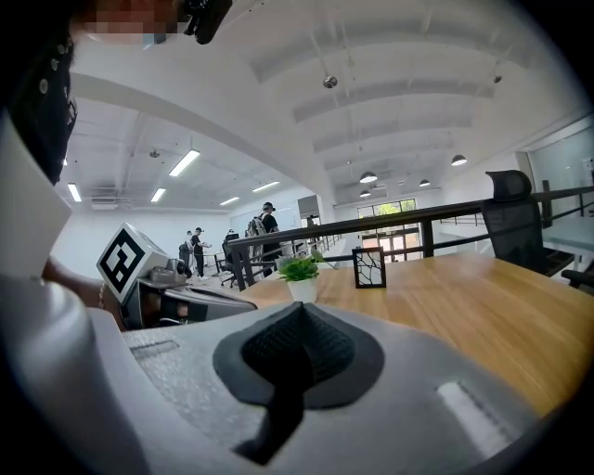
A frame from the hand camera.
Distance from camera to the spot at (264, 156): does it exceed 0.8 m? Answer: yep
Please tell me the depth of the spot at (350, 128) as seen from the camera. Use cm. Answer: 313.4 cm
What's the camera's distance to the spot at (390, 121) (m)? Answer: 2.774 m
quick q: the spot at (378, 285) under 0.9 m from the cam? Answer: yep
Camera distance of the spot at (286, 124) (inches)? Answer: 97.4 in
